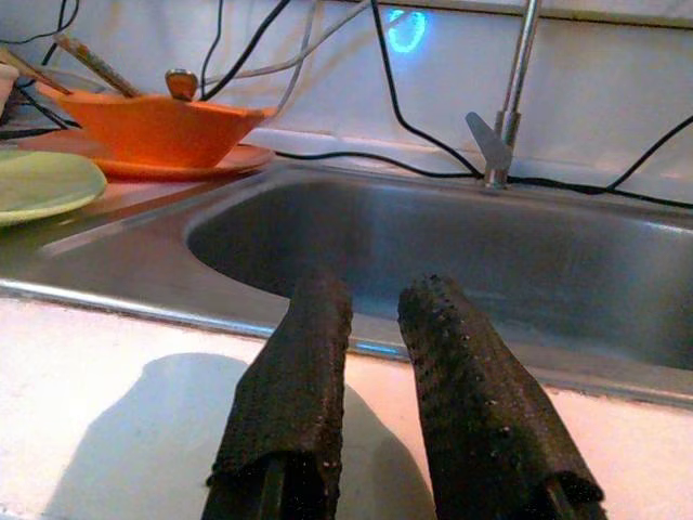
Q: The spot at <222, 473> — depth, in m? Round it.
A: 0.06 m.
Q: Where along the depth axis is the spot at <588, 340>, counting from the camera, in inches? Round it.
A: 19 in.
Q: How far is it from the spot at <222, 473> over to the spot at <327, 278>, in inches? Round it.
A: 2 in.
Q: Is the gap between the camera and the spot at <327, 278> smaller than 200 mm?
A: Yes.
